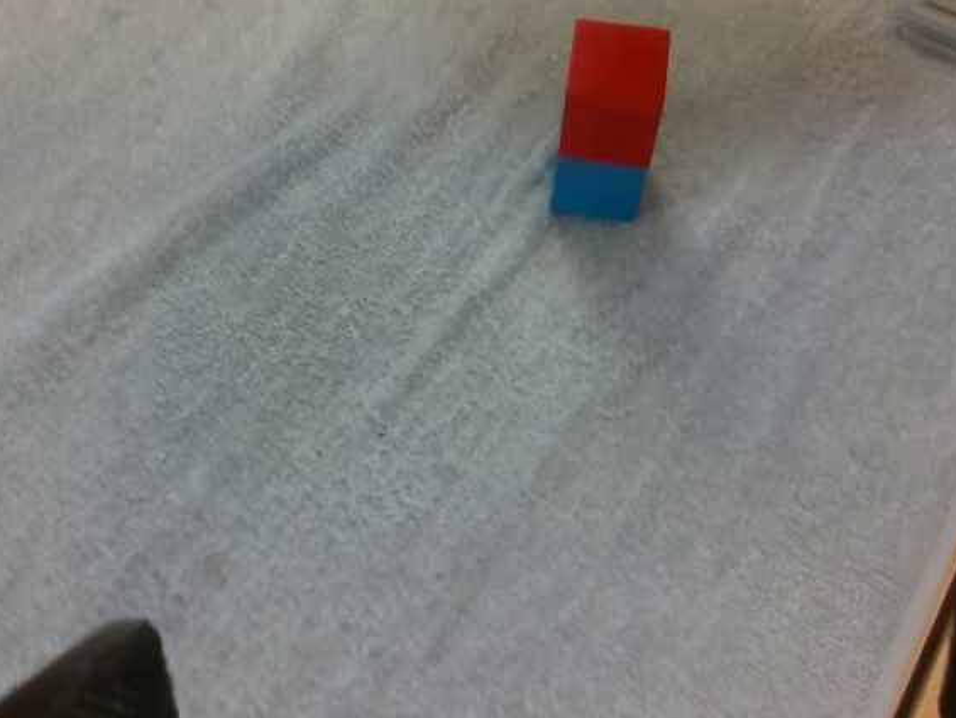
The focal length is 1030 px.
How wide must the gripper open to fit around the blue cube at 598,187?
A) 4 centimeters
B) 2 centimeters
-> A
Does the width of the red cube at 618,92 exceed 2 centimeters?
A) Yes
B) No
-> A
